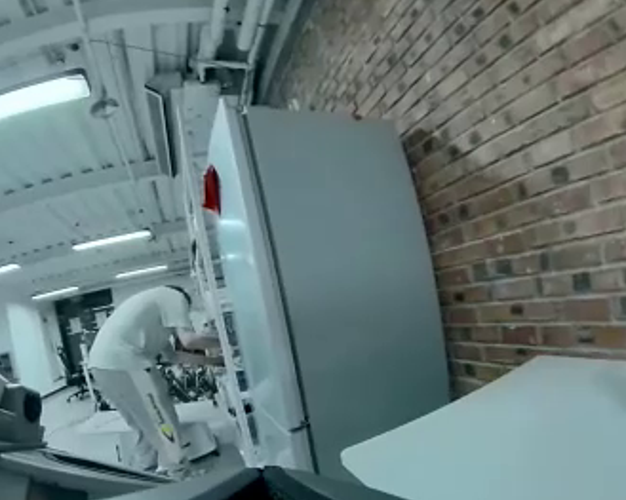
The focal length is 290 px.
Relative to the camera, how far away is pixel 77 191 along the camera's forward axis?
8.091ft

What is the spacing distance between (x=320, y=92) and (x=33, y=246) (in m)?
3.698

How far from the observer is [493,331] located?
0.742 meters

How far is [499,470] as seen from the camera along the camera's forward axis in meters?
0.251

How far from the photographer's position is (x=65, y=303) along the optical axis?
2.709 m

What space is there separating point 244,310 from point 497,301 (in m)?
0.711

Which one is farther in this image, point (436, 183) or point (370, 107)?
point (370, 107)

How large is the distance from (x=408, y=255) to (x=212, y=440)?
1751 mm

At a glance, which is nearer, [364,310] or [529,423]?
[529,423]

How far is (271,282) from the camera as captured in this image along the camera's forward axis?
64.5 centimetres

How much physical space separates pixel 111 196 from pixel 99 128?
3.179ft

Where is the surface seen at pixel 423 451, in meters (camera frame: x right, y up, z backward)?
(0.165, -0.266, -0.330)

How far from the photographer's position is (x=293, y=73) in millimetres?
1643

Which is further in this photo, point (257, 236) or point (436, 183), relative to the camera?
point (436, 183)

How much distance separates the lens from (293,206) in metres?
0.719

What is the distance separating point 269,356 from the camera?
0.635 metres

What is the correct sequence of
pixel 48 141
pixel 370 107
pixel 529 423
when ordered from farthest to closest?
pixel 48 141 > pixel 370 107 > pixel 529 423

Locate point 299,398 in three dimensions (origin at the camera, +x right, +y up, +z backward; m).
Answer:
(-0.024, -0.337, -0.604)

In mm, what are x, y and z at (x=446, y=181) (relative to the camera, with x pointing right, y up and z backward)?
(396, 215, -875)

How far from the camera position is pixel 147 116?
228.4cm

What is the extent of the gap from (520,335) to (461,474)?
1.792 feet

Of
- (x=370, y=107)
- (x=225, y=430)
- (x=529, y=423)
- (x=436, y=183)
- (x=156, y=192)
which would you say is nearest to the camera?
(x=529, y=423)

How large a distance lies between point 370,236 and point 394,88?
1.927ft
